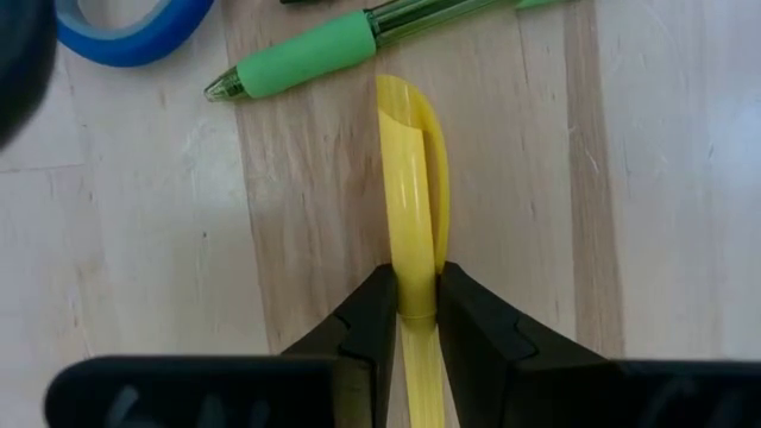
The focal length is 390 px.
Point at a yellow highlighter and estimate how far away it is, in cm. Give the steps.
Location: (414, 226)
Endpoints: (391, 253), (446, 248)
Span in pixels = sqrt((446 - 391)^2 + (253 - 248)^2) = 55 px
Real span: about 1.4 cm
Depth = focal length * real span / span in pixels = 390 * 1.4 / 55 = 9.9 cm
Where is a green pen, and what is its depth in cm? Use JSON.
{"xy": [321, 50], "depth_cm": 8.4}
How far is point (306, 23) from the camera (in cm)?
8.6
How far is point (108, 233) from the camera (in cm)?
9.6
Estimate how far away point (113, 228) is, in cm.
9.6
